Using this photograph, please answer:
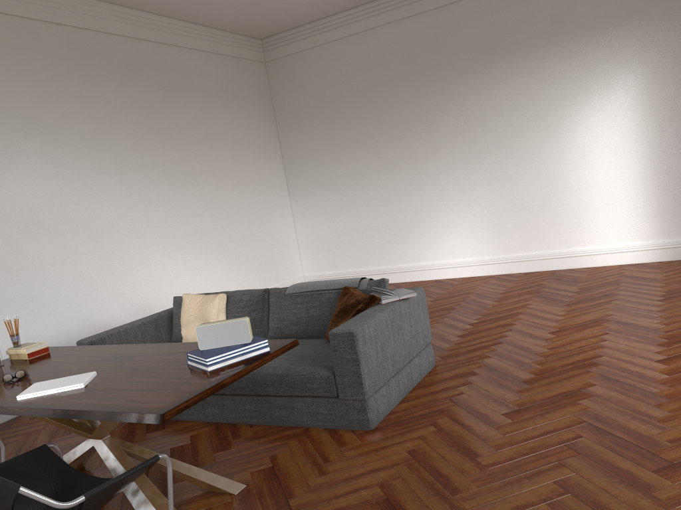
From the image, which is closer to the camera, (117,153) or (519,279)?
(117,153)

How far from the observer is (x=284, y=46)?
893 cm

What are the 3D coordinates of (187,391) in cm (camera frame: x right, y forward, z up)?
(-66, 255, -54)

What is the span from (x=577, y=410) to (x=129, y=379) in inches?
98.7

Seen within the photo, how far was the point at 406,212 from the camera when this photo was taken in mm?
8589

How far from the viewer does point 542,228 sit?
25.4 feet

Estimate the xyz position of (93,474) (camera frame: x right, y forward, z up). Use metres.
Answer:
(-1.56, 3.72, -1.31)

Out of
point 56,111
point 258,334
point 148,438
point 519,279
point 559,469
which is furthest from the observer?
point 519,279

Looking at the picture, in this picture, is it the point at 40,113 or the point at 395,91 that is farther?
the point at 395,91

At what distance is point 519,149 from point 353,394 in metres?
5.16

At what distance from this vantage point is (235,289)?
8118mm

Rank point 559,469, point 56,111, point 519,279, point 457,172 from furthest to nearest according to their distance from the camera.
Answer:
point 457,172 > point 519,279 > point 56,111 > point 559,469

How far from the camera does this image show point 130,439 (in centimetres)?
422

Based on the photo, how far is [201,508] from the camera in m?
3.05

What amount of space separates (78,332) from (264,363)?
3.79 m

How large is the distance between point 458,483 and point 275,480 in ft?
3.29

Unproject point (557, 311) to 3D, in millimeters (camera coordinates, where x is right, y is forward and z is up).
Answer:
(2100, 5701, -419)

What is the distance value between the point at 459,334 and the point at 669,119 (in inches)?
151

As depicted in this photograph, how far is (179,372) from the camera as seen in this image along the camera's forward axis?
290 cm

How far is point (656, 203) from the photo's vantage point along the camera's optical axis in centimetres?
706

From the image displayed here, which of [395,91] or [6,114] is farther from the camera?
[395,91]

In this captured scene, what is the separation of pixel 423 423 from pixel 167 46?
5926 millimetres

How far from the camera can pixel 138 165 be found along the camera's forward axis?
6805mm
